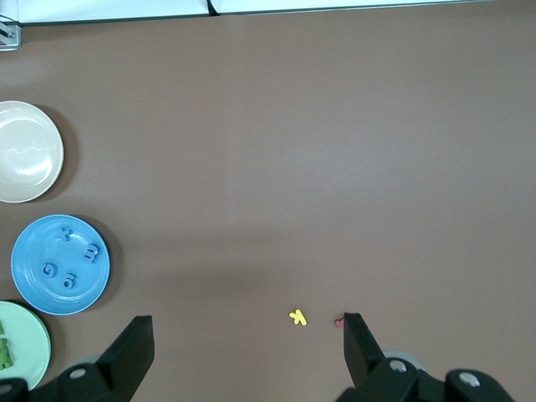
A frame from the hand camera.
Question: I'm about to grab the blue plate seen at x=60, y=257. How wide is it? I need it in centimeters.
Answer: 19.1

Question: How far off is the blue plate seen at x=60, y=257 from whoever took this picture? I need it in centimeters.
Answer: 64.6

